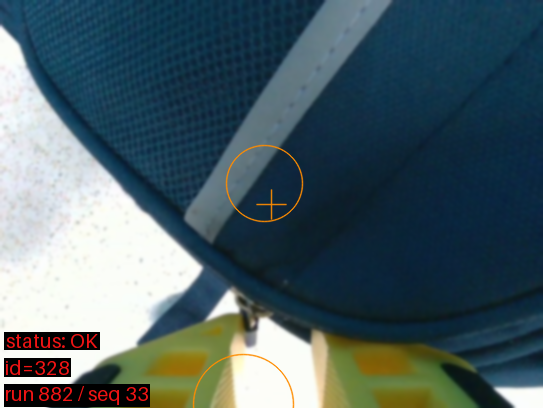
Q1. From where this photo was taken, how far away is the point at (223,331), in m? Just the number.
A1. 0.079

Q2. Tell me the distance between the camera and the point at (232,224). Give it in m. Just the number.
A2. 0.074

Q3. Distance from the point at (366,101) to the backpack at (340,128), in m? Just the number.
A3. 0.007

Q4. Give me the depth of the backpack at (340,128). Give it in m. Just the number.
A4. 0.062

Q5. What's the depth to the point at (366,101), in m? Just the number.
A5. 0.060

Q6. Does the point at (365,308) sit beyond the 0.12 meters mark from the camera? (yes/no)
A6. No

